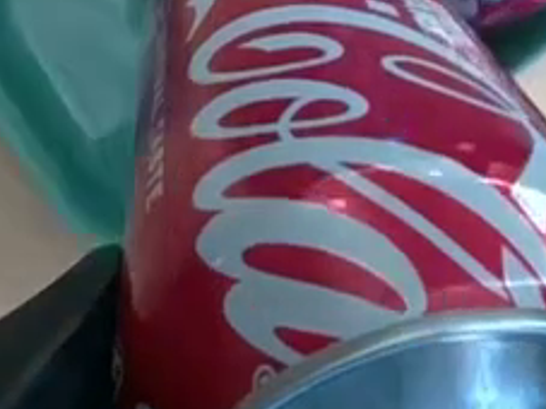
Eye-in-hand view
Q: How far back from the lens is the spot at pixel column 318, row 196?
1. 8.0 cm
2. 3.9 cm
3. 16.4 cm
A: 1.
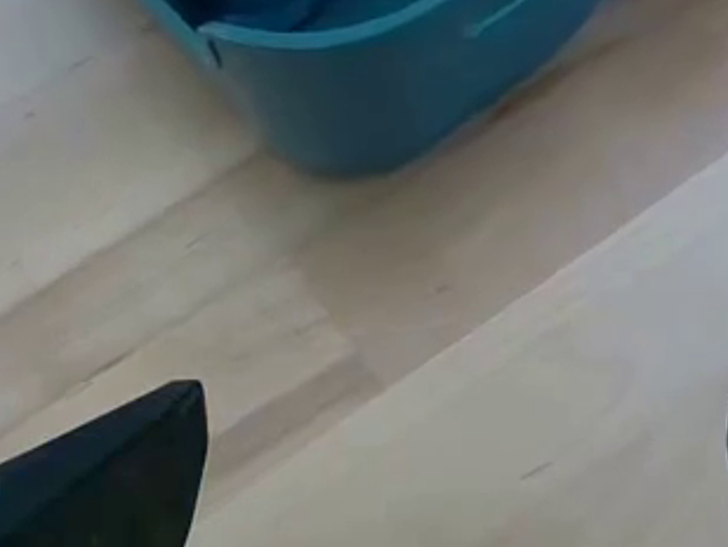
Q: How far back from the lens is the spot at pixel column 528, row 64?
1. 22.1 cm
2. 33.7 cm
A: 1.
